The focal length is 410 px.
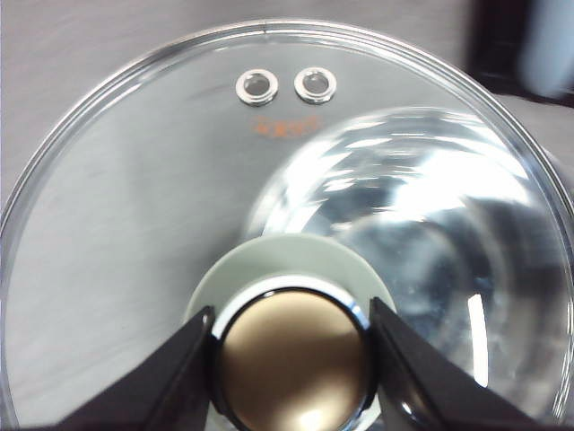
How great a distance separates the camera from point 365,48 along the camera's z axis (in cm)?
18.9

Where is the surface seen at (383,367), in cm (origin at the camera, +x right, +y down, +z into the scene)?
(1.9, 3.5, 9.4)

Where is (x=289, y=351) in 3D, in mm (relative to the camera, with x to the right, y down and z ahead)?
(-2, 32, 94)

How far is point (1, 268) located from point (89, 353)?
23.0 cm

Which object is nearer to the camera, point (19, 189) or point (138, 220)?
point (19, 189)

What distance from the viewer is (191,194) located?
39.9cm

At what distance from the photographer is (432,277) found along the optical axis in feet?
1.131

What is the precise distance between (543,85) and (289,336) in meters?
0.363

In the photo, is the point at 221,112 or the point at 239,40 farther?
the point at 221,112

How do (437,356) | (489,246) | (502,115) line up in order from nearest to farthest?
(437,356)
(502,115)
(489,246)

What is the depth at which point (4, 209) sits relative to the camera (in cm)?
16.5

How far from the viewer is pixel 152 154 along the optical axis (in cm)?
40.5

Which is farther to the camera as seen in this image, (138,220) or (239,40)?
(138,220)

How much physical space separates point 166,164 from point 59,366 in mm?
207

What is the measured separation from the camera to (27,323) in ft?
1.221

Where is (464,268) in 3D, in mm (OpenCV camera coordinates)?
(140, 45, 346)

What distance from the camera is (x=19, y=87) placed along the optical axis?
0.410 meters

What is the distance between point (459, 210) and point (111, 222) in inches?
12.50

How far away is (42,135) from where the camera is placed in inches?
15.87

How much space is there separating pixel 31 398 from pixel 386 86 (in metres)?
0.420

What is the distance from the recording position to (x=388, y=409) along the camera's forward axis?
3.60 inches

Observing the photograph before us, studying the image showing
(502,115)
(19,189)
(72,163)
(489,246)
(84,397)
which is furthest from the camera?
(72,163)
